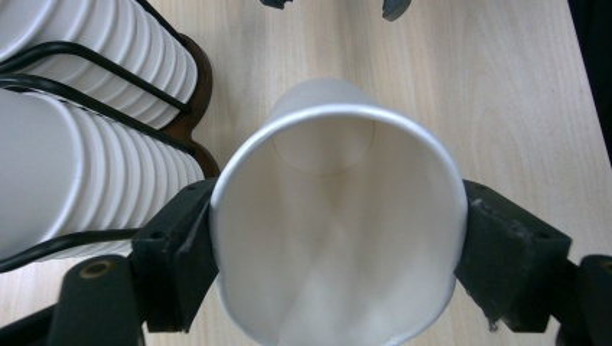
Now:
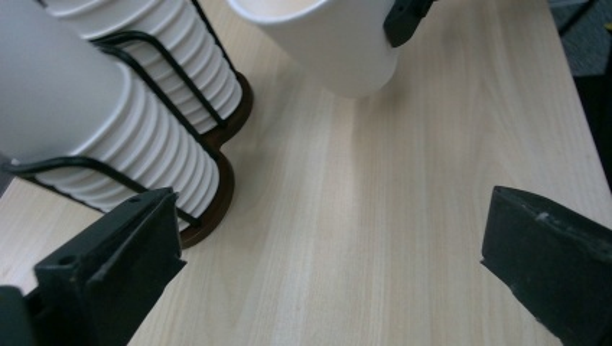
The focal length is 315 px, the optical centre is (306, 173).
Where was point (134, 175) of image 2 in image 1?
[122, 223]
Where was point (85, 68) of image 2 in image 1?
[15, 139]
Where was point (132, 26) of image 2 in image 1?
[38, 38]
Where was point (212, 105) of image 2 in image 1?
[169, 94]
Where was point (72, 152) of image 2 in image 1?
[46, 236]
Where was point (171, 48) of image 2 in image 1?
[100, 48]
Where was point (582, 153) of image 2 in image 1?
[575, 87]
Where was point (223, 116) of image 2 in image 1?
[183, 100]
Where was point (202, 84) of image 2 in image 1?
[151, 75]
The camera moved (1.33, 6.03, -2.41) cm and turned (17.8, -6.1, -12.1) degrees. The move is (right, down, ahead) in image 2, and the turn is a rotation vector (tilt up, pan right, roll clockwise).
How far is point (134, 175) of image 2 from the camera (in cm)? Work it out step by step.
Match in image 1: (122, 223)
Lens distortion: small
Corrected for the turn = (122, 223) rotated by (-17.8, 6.1, 12.1) degrees = (135, 286)
Shift in y = 286 - 175 = 111 px
Pixels from centre = 286 - 173 = 113 px
Depth = (focal length * move down - pixels from centre * move ahead) / shift = (315 * 6.03 - 113 * (-2.41)) / 111 = (1899.45 - (-272.33)) / 111 = 2171.78 / 111 = 19.6 cm
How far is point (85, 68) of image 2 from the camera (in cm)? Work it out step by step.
Match in image 1: (15, 139)
Lens distortion: small
Corrected for the turn = (15, 139) rotated by (-17.8, 6.1, 12.1) degrees = (77, 184)
Shift in y = 184 - 68 = 116 px
Pixels from centre = 184 - 173 = 11 px
Depth = (focal length * move down - pixels from centre * move ahead) / shift = (315 * 6.03 - 11 * (-2.41)) / 116 = (1899.45 - (-26.51)) / 116 = 1925.96 / 116 = 16.6 cm
